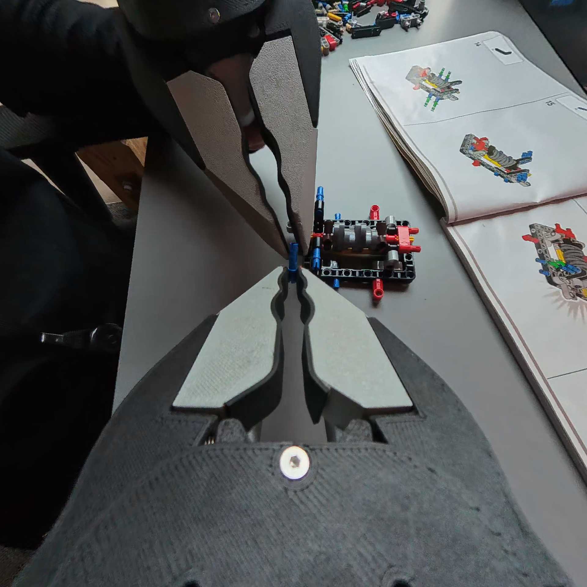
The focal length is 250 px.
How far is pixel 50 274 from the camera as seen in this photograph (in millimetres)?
204

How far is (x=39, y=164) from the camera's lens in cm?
34.9

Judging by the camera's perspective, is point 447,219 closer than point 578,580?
No

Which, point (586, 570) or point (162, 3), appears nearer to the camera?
point (162, 3)

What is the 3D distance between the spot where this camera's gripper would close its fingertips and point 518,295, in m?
0.173

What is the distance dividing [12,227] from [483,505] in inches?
12.46

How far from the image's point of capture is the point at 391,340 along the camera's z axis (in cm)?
8.6

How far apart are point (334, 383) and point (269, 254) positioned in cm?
16.1

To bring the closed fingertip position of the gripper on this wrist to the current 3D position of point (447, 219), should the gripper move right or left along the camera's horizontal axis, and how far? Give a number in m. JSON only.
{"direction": "right", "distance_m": 0.131}

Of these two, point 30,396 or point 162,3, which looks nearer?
point 162,3

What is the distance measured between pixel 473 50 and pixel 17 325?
546mm

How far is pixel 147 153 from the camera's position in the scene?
272 millimetres

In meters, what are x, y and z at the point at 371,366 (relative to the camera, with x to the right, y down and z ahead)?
(0.024, 0.023, 0.076)

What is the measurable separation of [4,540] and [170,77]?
41.8cm

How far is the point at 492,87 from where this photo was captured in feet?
0.904

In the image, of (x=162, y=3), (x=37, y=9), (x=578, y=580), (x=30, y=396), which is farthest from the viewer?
(x=37, y=9)

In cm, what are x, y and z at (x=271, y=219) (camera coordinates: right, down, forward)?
(-1.2, -4.0, 13.1)

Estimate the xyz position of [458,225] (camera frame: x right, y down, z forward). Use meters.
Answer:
(0.142, -0.058, 0.211)

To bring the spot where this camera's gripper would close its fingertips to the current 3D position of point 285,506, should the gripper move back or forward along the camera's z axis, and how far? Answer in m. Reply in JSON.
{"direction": "back", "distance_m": 0.109}

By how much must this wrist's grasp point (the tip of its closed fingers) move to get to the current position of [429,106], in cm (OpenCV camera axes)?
(15.0, -19.0, 11.7)

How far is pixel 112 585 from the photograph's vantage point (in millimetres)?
36

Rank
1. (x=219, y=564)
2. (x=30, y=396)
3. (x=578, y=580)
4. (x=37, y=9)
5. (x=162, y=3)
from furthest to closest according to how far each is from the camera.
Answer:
(x=37, y=9) → (x=30, y=396) → (x=578, y=580) → (x=162, y=3) → (x=219, y=564)

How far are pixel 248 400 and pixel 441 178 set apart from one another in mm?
242

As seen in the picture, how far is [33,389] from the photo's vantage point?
7.22 inches

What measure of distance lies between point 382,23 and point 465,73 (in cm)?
14.0

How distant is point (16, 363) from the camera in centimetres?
17.2

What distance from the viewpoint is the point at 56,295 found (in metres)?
0.202
